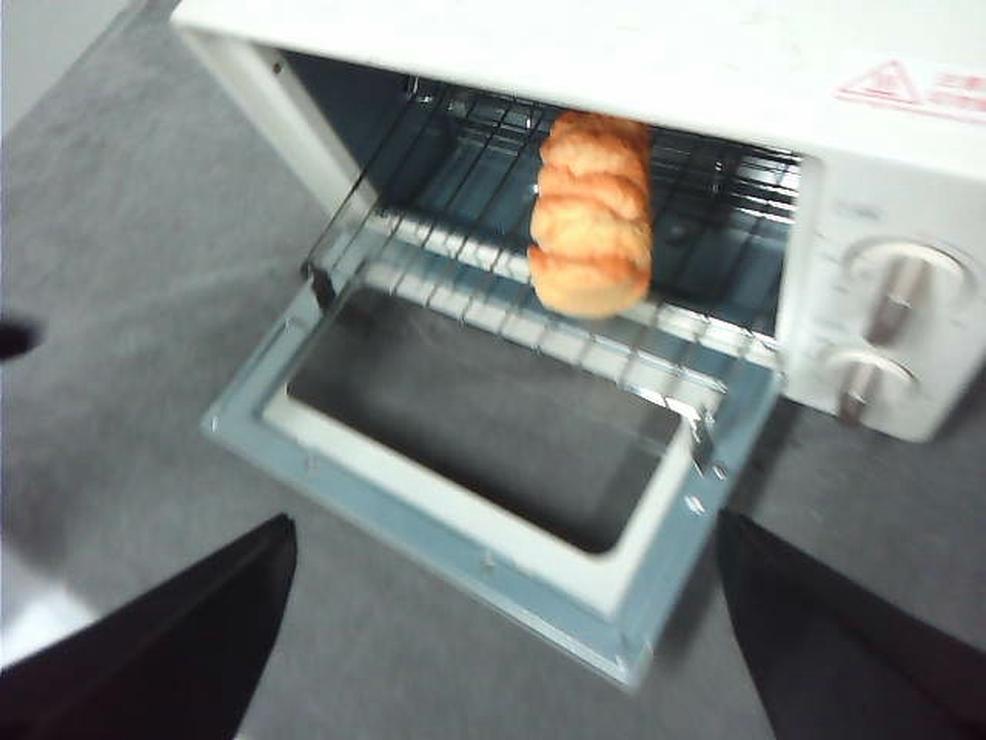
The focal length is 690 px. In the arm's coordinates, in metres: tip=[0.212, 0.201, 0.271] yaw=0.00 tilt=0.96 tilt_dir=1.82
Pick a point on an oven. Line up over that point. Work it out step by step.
Oven: at (549, 458)
Going straight down, the gripper lands at: (681, 696)
Gap right in the image ≈ -0.058 m
Gap up in the image ≈ 0.124 m
Image right, in the arm's axes = (cos(yaw), sin(yaw)) = (cos(0.00), sin(0.00)) = (1.000, 0.000)
Image up, in the arm's axes = (-sin(yaw), cos(yaw)) = (0.000, 1.000)
Move = gap right × image right + gap up × image up = -0.058 × (1.000, 0.000) + 0.124 × (0.000, 1.000) = (-0.058, 0.124) m
New position = tip + move = (0.212, 0.201) + (-0.058, 0.124) = (0.154, 0.325) m
Distance to move = √((-0.058)² + 0.124²) = 0.137 m
Lined up to begin with (within 0.02 m)? 0.137 ≥ 0.02, so no
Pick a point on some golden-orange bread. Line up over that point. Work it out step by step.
Golden-orange bread: at (613, 191)
Going straight down, the gripper lands at: (681, 696)
Gap right in the image ≈ 0.011 m (measured in the arm's xy plane; from this camera angle, the point appears left of the landing spot)
Gap up in the image ≈ 0.188 m
Image right, in the arm's axes = (cos(yaw), sin(yaw)) = (cos(0.00), sin(0.00)) = (1.000, 0.000)
Image up, in the arm's axes = (-sin(yaw), cos(yaw)) = (0.000, 1.000)
Move = gap right × image right + gap up × image up = 0.011 × (1.000, 0.000) + 0.188 × (0.000, 1.000) = (0.011, 0.188) m
New position = tip + move = (0.212, 0.201) + (0.011, 0.188) = (0.223, 0.389) m
Distance to move = √(0.011² + 0.188²) = 0.188 m
Lined up to begin with (within 0.02 m)? 0.188 ≥ 0.02, so no
